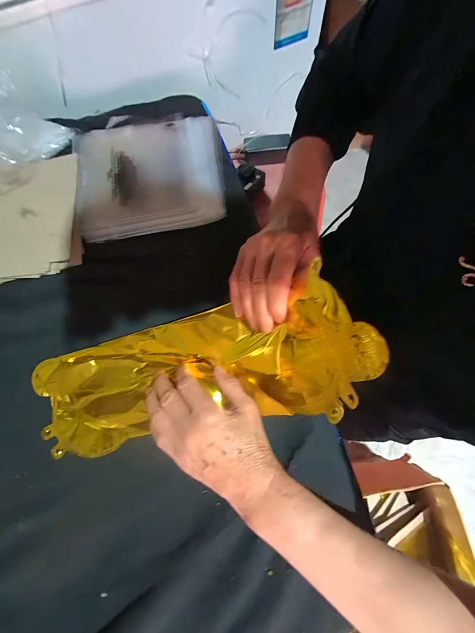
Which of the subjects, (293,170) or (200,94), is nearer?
(293,170)

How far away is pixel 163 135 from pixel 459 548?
1.046 m

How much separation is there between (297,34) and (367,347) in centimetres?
83.1

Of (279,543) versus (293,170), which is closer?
(279,543)

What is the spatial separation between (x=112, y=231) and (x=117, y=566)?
0.405 m

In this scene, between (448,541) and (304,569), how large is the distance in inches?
26.22

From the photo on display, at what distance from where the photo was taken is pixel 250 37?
0.587 metres

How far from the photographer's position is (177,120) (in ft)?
1.434

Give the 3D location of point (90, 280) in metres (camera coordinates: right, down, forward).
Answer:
(-0.222, -0.055, 0.384)

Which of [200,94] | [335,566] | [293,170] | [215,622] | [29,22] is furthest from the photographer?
[200,94]

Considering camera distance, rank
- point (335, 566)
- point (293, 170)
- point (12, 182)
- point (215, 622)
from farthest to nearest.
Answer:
point (12, 182) > point (293, 170) > point (215, 622) > point (335, 566)

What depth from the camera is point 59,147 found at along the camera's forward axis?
1.409 feet

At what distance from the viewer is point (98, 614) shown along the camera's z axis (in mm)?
246

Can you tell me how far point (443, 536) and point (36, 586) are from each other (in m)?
0.814

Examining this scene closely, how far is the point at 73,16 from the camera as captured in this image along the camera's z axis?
1.534ft

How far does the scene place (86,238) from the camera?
37.5 centimetres

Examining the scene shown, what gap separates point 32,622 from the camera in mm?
246

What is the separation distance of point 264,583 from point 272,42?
0.995m

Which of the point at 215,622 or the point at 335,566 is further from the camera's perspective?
the point at 215,622

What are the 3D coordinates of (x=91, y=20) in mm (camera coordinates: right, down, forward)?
(-282, -573, 491)

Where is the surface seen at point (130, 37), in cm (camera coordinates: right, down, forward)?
(-24.3, -63.0, 57.3)

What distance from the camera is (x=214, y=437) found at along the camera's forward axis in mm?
243

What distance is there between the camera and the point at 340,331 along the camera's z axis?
0.198 metres
